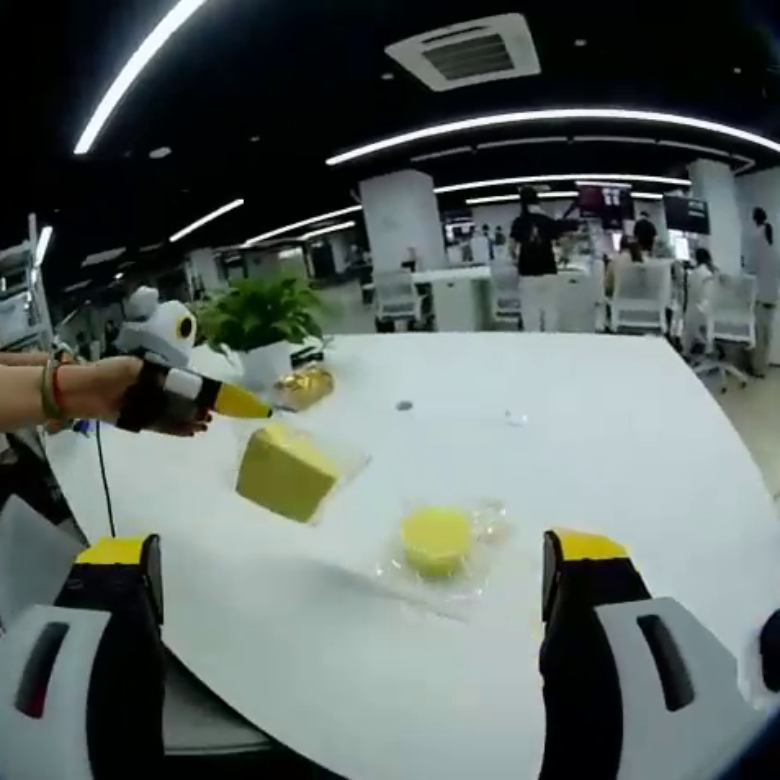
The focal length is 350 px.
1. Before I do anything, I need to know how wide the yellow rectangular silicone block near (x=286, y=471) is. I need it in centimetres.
Around 8.2 cm.
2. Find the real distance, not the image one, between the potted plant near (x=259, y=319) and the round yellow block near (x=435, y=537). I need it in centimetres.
Around 73.1 cm.
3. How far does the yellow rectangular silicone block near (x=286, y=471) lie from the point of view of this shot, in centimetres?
Around 29.0 cm.
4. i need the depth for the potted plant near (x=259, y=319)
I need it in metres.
Around 0.884 m.
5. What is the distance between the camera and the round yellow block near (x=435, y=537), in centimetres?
Around 32.4 cm.
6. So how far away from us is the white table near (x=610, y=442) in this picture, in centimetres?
Around 43.0 cm.
